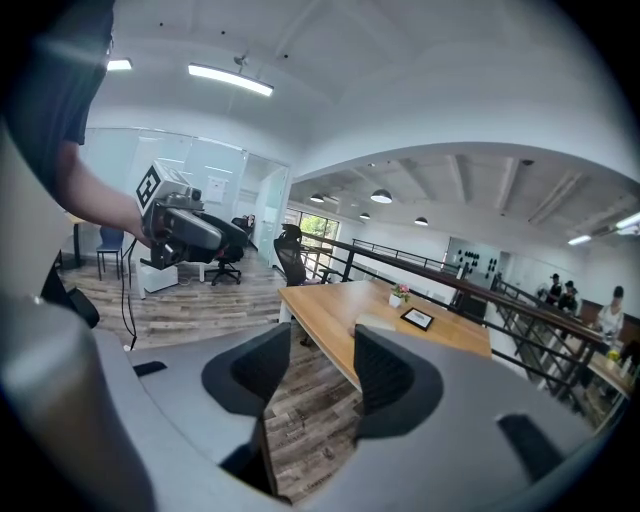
Prompt: Along the viewing direction, how far away is the spot at x=454, y=270?
Response: Approx. 510 cm.

Prompt: I'd like the distance from the camera to the spot at x=409, y=258.
Response: Approx. 617 cm.

Prompt: Let me know the depth of the spot at x=202, y=138.
Response: Approx. 195 cm.

Prompt: Can you tell how far the spot at x=226, y=316 is from the camera?
Response: Approx. 143 cm.

